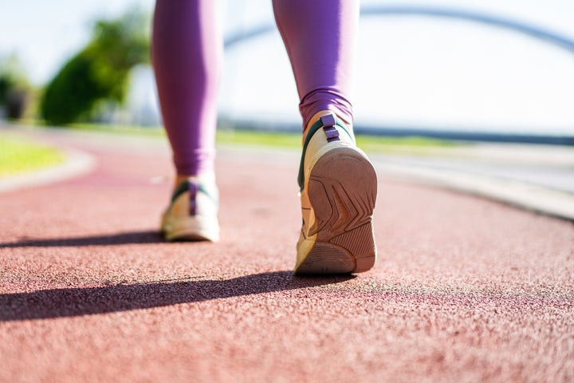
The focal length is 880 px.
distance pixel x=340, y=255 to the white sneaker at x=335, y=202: 3 inches.
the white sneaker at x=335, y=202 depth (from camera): 43 inches.
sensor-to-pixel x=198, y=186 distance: 57 inches.
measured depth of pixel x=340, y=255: 45 inches.
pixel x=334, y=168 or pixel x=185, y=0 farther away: Pixel x=185, y=0.
